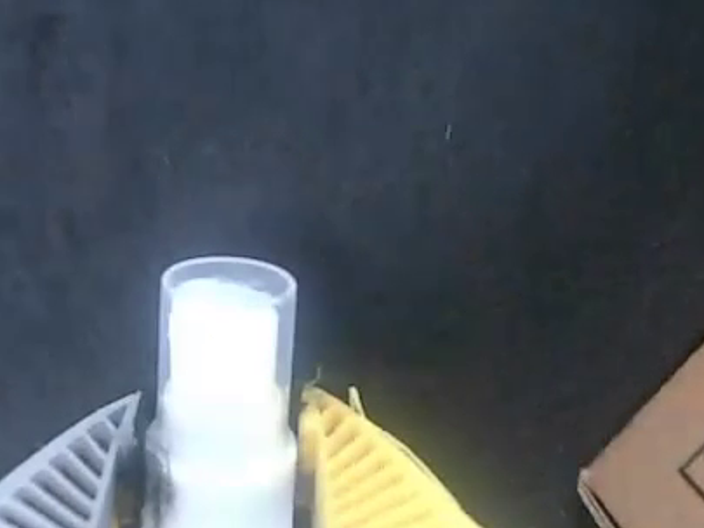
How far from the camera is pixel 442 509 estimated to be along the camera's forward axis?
10.2cm

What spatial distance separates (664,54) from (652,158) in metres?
0.015

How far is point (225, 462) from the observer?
11.3 centimetres

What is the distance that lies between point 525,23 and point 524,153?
0.018 meters

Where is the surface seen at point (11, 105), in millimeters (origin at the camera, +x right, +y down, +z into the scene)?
(-48, -22, 108)

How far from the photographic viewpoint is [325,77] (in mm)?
110

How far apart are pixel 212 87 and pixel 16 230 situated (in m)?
0.037

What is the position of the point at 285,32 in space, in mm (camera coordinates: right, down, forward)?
(-9, -31, 107)

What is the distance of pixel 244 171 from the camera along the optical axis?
0.114 m

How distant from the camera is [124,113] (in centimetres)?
10.9

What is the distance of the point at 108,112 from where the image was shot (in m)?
0.109

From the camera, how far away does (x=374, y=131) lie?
0.115 meters

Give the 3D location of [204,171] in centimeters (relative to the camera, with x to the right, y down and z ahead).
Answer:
(-2.1, -1.4, 11.3)

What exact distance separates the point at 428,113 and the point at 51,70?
0.053 metres

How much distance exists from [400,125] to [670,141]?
0.133ft

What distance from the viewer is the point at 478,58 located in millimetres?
115

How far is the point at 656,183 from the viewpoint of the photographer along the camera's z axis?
12.6cm
